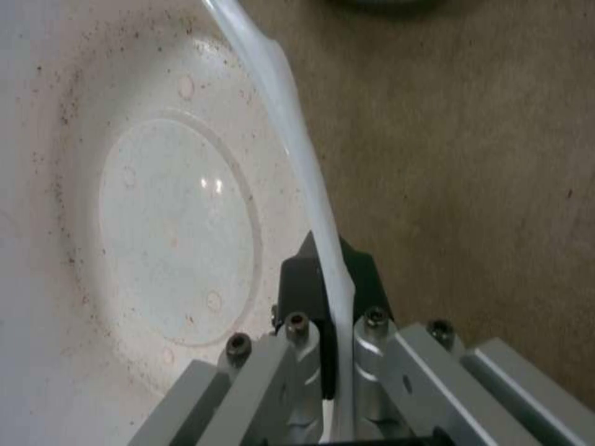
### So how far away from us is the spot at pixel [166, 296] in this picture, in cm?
About 19.2 centimetres.

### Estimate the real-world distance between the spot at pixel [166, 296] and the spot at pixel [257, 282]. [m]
That's roughly 0.064 metres.

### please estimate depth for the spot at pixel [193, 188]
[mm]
Looks like 176 millimetres.

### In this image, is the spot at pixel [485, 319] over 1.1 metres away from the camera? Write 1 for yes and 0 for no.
0

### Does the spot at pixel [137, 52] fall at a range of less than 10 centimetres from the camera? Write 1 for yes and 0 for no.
0

